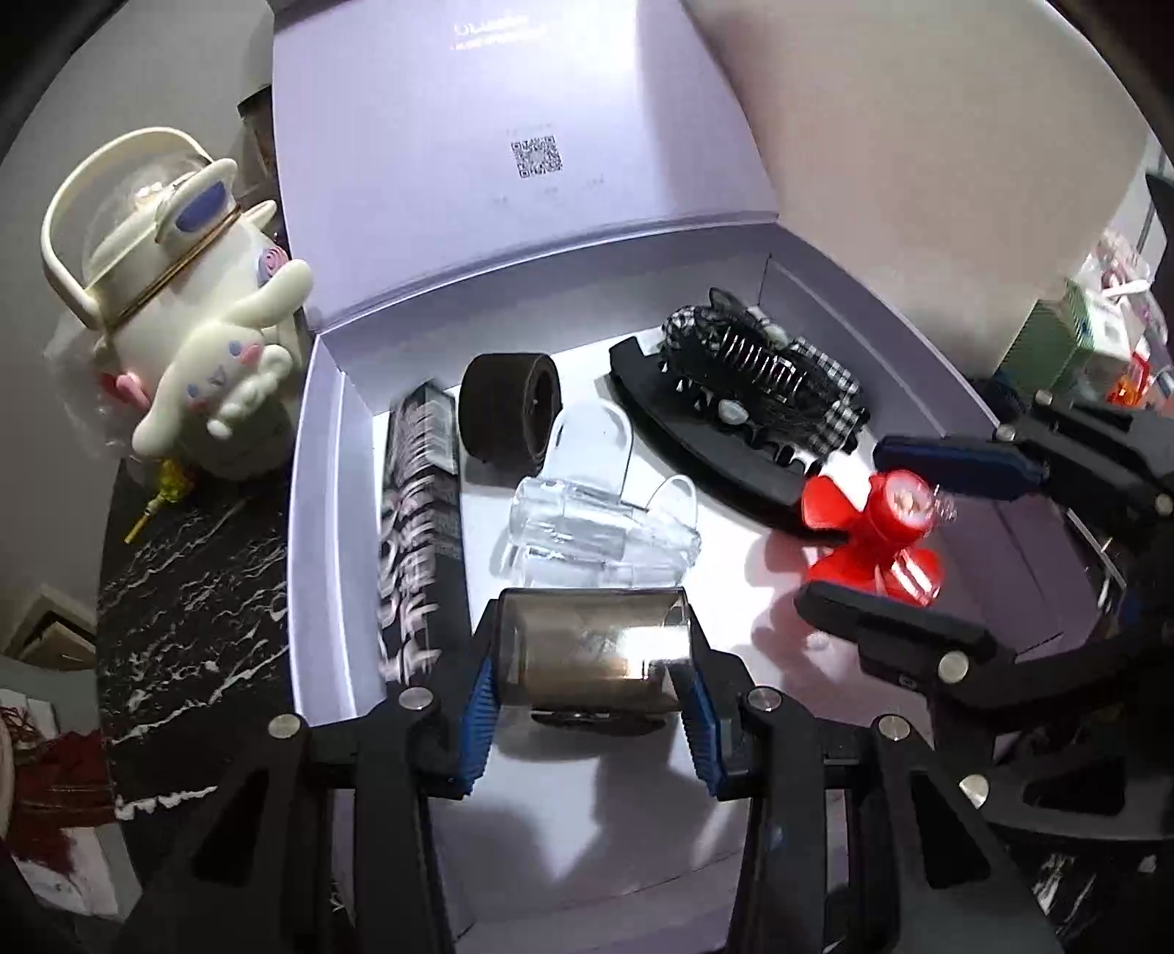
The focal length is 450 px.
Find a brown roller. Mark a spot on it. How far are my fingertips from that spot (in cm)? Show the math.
Where the fingertips would meet: at (584, 614), depth: about 13.1 cm
Brown roller: at (509, 406), depth: about 14.4 cm
Forward = object depth - fingertip depth = 14.4 - 13.1 = 1.3 cm
Right of the fingertips: about -2.4 cm
Down from the fingertips: about -6.4 cm
Total distance = sqrt(forward^2 + right^2 + down^2) = sqrt(1.3^2 + (-2.4)^2 + (-6.4)^2) = 7.0 cm
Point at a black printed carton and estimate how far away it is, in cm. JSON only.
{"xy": [421, 529], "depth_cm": 13.8}
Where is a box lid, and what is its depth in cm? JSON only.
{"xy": [512, 126], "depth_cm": 14.2}
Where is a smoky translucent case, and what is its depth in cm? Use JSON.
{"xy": [595, 646], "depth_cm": 9.2}
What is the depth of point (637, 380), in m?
0.173
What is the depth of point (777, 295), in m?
0.200
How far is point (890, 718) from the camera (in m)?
0.063
